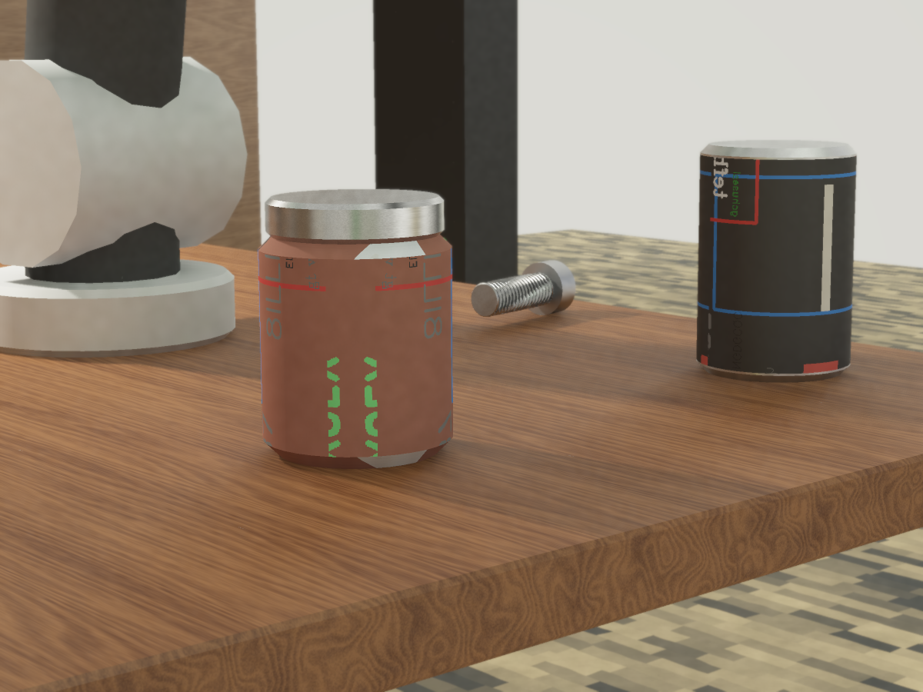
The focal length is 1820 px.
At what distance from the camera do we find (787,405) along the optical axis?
0.81 meters

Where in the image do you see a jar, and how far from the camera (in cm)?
(355, 327), 67.8 cm

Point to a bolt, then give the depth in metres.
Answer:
(527,291), 1.036 metres

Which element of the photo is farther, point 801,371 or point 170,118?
point 170,118

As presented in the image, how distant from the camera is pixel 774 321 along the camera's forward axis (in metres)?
0.85

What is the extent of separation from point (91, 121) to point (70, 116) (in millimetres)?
12

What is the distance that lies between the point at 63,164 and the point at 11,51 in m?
3.91

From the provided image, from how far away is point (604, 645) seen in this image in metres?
2.38

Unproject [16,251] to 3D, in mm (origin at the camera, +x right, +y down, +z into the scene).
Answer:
(-231, -49, 946)

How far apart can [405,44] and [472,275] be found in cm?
46.4

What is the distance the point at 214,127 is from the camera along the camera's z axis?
0.98 metres

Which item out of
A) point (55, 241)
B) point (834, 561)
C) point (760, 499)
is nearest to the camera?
point (760, 499)

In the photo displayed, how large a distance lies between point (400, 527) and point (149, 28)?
41.8 cm

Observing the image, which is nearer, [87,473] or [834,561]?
[87,473]

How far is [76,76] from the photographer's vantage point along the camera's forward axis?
92.8 centimetres

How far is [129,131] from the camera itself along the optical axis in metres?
0.93

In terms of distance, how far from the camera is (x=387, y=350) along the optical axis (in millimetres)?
682

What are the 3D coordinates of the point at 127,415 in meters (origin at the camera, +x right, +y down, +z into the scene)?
(-0.145, 0.030, 0.792)

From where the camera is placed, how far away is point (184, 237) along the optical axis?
1.00m
